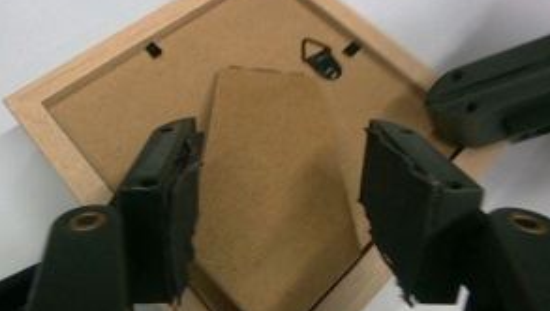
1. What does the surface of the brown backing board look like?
Plain brown with fine speckles
2. is the surface at (290, 246) closer than 2 inches to the camera
nope
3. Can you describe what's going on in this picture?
The back of a light wooden picture frame is in view on a pale surface, with a brown board, a stand-like flap and a small metal hanger. Dark gripper fingers reach in from both sides, over the frame.
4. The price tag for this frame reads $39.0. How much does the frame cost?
$39.0
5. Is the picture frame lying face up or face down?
It is lying face down, with its back showing.
